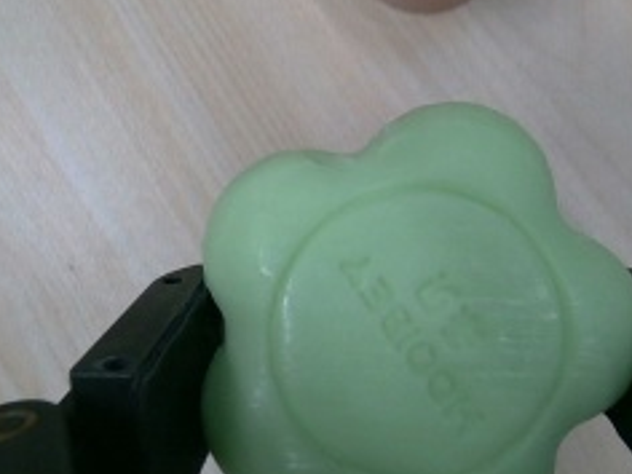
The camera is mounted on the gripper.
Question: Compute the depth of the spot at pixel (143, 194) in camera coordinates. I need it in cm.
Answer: 15.4

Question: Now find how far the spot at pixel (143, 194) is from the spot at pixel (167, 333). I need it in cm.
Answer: 8.6

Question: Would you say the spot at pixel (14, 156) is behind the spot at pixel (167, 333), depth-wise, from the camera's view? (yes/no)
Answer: Yes

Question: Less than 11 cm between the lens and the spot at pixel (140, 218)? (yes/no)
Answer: No

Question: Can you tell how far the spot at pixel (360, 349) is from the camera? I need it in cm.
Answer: 7.1

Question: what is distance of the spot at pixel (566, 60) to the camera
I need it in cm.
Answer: 15.2

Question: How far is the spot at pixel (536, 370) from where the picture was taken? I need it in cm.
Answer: 7.0

